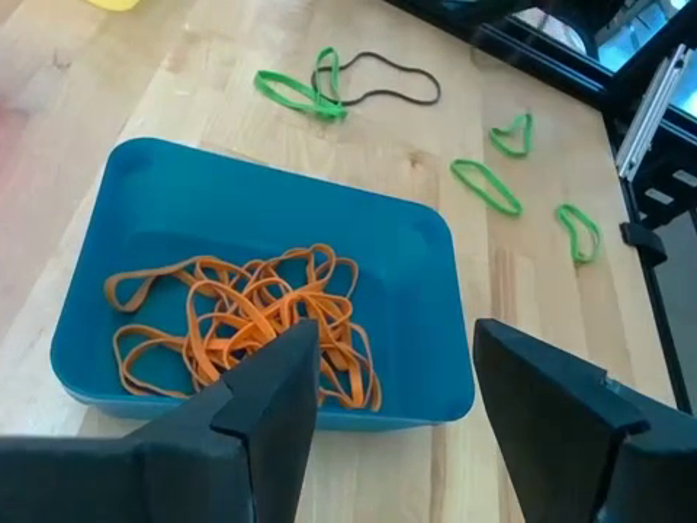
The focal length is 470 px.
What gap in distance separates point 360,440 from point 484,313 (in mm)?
140

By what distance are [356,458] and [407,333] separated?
81 mm

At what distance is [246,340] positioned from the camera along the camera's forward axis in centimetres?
24.4

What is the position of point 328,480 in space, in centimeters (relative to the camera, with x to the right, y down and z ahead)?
(-1.0, 11.6, 24.8)

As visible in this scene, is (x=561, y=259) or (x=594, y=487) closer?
(x=594, y=487)

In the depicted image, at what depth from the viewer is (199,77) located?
35.3 cm

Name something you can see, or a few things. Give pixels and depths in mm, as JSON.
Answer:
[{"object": "table", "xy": [395, 472], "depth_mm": 264}]

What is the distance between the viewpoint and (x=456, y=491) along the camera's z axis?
27.2 cm

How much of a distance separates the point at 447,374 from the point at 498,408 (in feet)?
0.522

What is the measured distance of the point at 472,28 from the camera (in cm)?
52.6

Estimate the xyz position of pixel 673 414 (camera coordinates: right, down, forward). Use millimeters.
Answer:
(45, 21, 64)

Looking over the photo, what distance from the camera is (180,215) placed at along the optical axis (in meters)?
0.271

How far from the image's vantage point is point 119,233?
0.246m

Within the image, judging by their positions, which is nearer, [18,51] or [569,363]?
[569,363]

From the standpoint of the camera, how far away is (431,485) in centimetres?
26.8

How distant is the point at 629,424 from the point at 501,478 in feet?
0.855

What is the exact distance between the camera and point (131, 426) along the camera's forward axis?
0.225m

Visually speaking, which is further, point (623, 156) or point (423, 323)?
point (623, 156)
